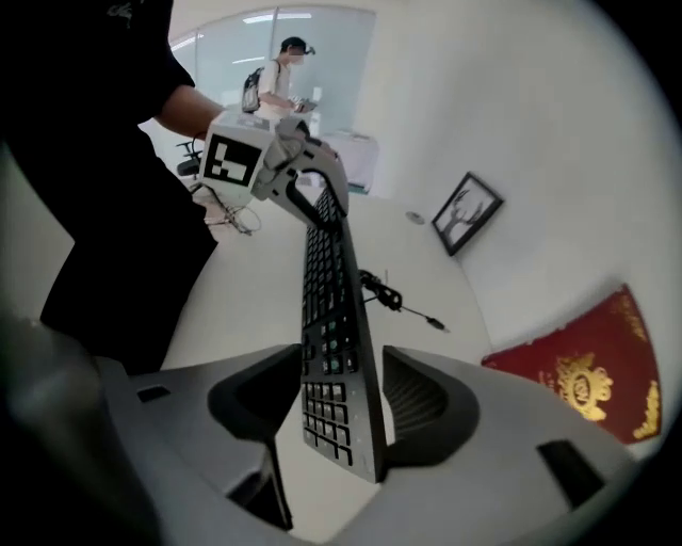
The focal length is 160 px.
Depth difference? the surface at x=410, y=296 vs. the surface at x=308, y=208.
~6.5 cm
Which one is more in the foreground, the surface at x=209, y=333 or the surface at x=440, y=306?
the surface at x=209, y=333
i need the depth for the surface at x=355, y=233
~39.5 cm
How far is the surface at x=345, y=154 from where the picture was taken?
~139.9 cm
